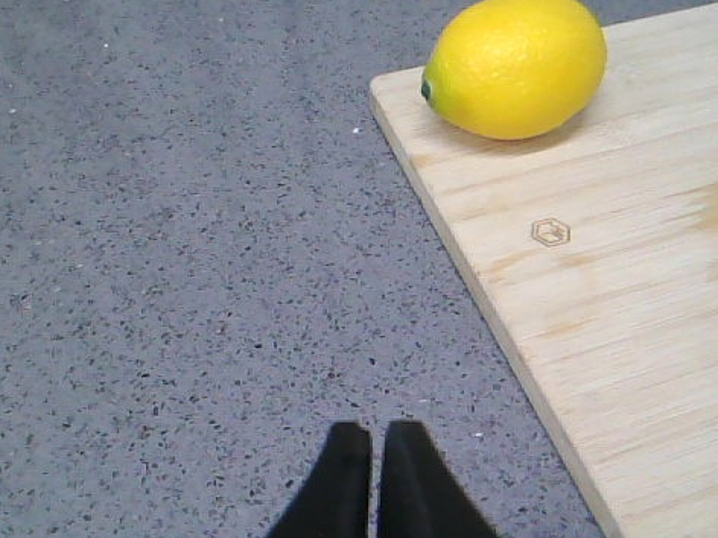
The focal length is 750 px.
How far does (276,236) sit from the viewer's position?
350 millimetres

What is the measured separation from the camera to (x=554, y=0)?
328 mm

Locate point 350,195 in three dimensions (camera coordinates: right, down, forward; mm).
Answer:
(-4, -36, 366)

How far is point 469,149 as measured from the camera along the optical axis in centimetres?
35.7

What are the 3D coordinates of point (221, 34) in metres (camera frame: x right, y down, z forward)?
(-0.085, -0.145, 0.466)

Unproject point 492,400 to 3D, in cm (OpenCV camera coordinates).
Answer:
(5.1, 5.1, 28.8)

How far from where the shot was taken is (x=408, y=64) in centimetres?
43.8

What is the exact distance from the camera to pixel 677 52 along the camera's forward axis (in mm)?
404

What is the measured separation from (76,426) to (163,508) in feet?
0.166

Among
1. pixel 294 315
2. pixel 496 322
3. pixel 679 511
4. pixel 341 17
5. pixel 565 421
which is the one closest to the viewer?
pixel 679 511

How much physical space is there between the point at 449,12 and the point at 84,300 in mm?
287

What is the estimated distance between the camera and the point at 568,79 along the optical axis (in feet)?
1.063

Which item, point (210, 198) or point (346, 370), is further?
point (210, 198)

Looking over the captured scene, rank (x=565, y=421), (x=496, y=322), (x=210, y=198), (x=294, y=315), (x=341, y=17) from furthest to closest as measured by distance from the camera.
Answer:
(x=341, y=17), (x=210, y=198), (x=294, y=315), (x=496, y=322), (x=565, y=421)

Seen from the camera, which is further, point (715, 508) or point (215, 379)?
point (215, 379)

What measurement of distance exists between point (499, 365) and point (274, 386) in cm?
9.0

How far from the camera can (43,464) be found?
0.279 metres

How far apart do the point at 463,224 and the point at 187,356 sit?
0.422 ft

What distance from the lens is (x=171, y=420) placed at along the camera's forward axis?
11.34 inches

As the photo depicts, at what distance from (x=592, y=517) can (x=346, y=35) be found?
12.51 inches

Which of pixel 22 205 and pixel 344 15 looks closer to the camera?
pixel 22 205

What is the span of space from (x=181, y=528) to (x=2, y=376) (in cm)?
10.3

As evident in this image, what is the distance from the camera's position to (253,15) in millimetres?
478
